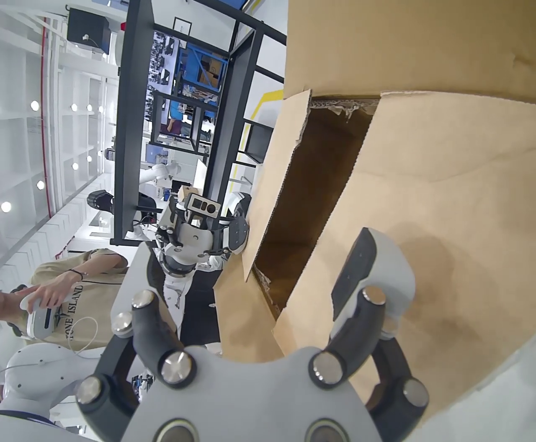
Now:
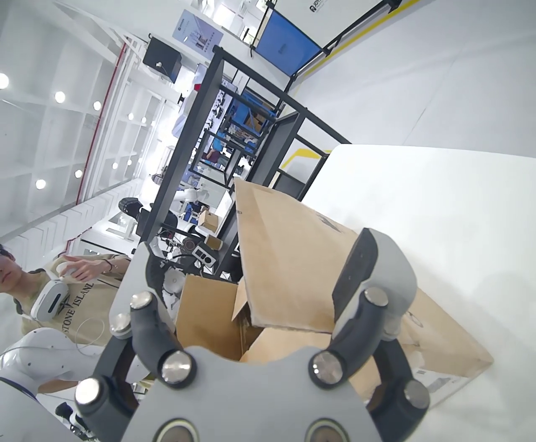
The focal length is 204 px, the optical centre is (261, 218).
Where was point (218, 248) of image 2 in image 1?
[205, 219]
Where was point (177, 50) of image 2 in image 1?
[101, 14]
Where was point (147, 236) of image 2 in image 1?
[120, 223]
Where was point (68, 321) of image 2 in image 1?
[69, 330]
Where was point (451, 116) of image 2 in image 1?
hidden
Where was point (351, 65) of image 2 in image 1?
out of view
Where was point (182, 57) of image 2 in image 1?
[109, 22]
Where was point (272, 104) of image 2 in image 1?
[224, 53]
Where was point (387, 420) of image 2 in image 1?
on the gripper
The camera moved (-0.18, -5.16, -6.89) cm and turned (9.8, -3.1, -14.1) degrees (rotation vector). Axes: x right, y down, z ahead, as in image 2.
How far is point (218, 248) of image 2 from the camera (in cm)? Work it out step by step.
Same point in image 1: (205, 219)
Lens distortion: small
Without the rotation = (205, 219) rotated by (-9.8, 3.1, 14.1) degrees = (213, 241)
Shift in y = 241 - 248 = -7 px, too small to triangulate
Estimated depth ≈ 99.5 cm
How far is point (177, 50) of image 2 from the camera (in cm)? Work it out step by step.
Same point in image 1: (101, 14)
Lens distortion: too large to triangulate
Estimated depth ≈ 315.9 cm
